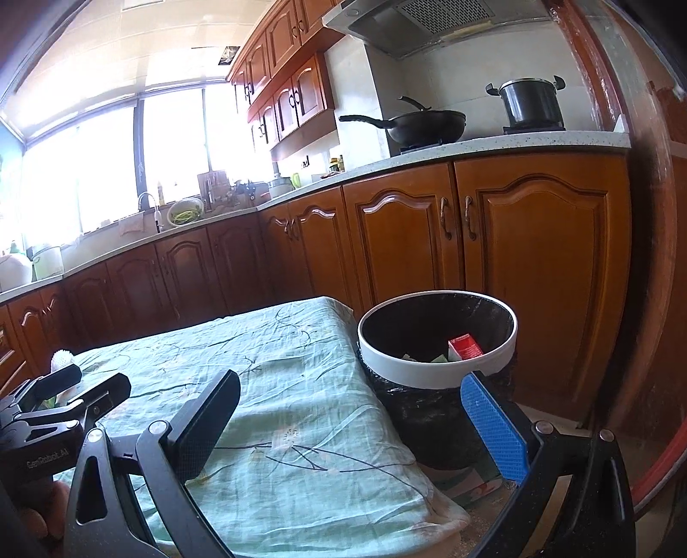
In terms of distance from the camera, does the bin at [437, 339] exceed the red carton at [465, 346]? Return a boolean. True
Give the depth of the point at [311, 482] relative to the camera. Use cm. 16.2 cm.
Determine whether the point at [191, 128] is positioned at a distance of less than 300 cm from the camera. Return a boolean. True
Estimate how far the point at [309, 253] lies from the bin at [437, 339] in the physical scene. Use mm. 983 mm.
